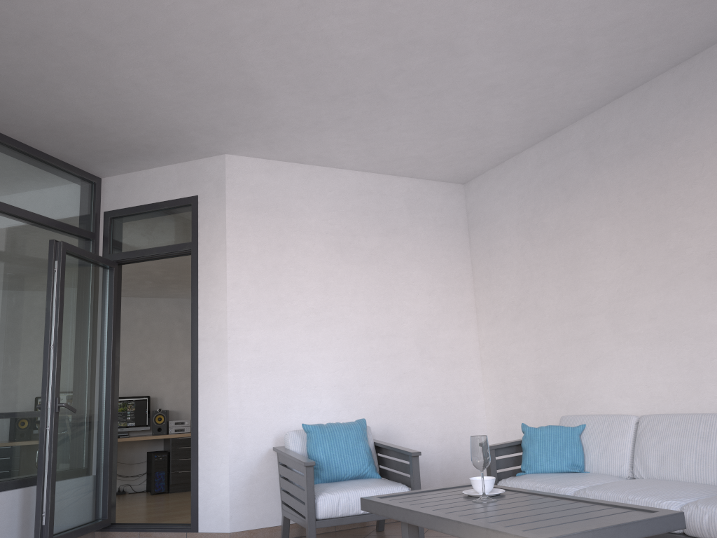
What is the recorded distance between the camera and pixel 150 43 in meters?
3.37

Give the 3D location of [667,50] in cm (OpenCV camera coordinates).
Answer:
(186, -132, 374)

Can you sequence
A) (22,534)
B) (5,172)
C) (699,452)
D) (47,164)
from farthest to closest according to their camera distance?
(47,164) > (5,172) > (22,534) > (699,452)

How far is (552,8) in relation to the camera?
3.27m

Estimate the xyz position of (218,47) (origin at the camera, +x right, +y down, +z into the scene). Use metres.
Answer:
(-0.78, -1.23, 3.45)

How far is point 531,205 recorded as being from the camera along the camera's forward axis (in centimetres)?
506

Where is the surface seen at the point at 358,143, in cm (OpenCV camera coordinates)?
(0, -98, 483)

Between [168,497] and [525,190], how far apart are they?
5.83m

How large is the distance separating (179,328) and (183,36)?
6.47 m

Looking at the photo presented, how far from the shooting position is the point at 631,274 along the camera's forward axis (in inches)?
164

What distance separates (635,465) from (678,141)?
2011 mm

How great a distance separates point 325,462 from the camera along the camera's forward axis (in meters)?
4.21

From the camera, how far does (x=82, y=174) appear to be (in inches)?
199

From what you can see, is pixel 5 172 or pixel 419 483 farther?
pixel 5 172

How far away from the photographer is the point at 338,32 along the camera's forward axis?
337 centimetres

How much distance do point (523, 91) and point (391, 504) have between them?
278 cm

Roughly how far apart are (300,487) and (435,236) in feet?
8.58

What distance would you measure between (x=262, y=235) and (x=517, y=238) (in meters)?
2.11

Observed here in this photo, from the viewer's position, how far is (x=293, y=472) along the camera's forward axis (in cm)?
407

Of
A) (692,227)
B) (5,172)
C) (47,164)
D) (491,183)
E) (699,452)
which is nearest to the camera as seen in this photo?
(699,452)

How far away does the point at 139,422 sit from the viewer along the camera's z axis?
27.9 ft

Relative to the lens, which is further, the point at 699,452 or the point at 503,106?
the point at 503,106
